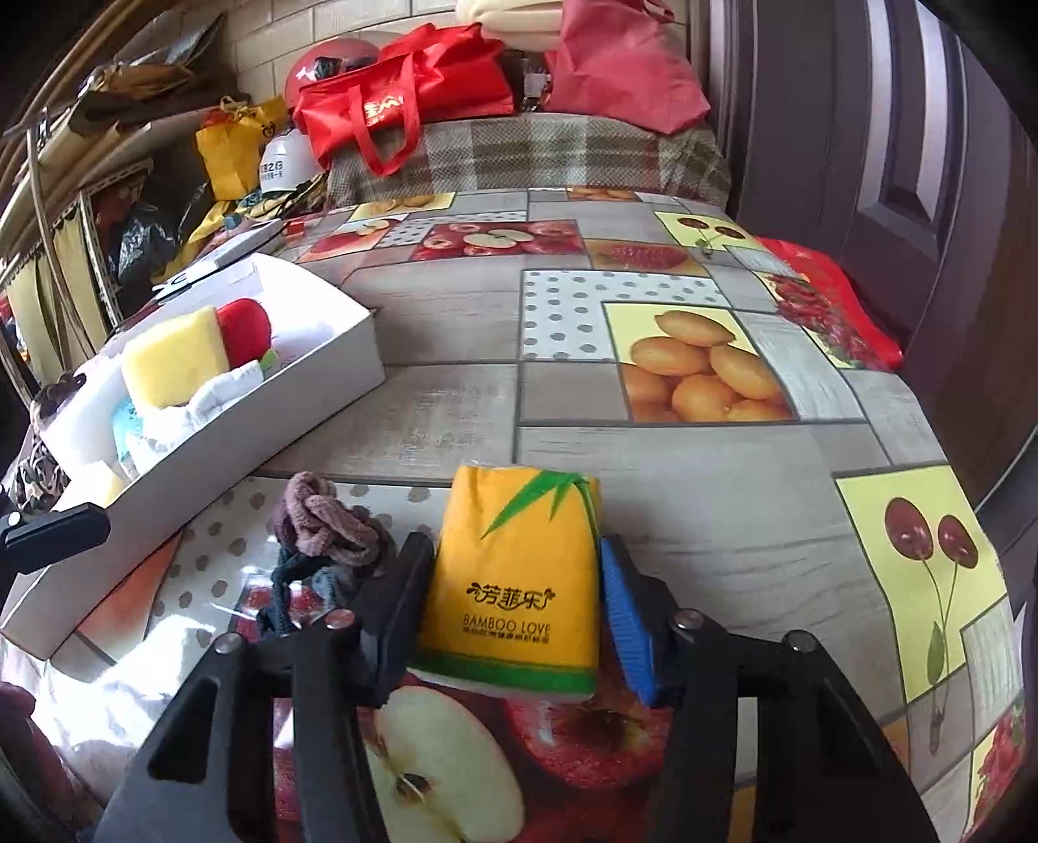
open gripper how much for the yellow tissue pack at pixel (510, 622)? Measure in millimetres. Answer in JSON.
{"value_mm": 44}
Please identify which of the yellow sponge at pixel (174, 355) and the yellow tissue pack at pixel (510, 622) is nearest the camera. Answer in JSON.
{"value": "yellow tissue pack"}
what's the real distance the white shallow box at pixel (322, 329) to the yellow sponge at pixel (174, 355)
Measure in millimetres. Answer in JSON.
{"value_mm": 107}
